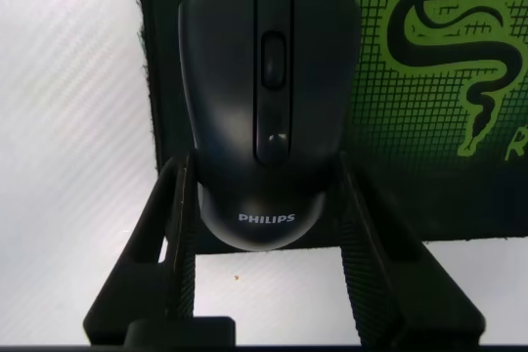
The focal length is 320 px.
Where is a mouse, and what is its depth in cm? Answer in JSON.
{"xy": [270, 49], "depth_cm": 9.2}
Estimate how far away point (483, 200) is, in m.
0.179
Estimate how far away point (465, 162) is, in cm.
16.8
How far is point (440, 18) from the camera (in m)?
0.138
